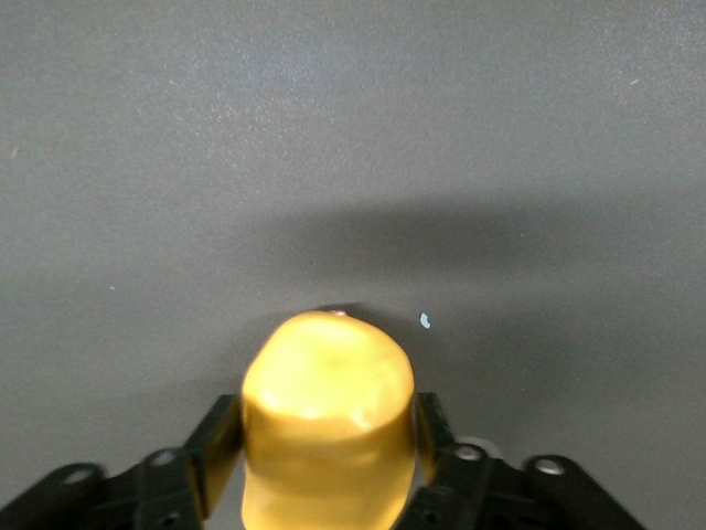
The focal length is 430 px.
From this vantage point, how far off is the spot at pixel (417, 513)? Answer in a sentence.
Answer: The range from the camera to the spot at pixel (417, 513) is 8.4 centimetres.
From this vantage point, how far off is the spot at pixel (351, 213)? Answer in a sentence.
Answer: The range from the camera to the spot at pixel (351, 213) is 16.4 centimetres.
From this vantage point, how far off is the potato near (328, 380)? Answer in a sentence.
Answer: The range from the camera to the potato near (328, 380) is 13.9 centimetres.
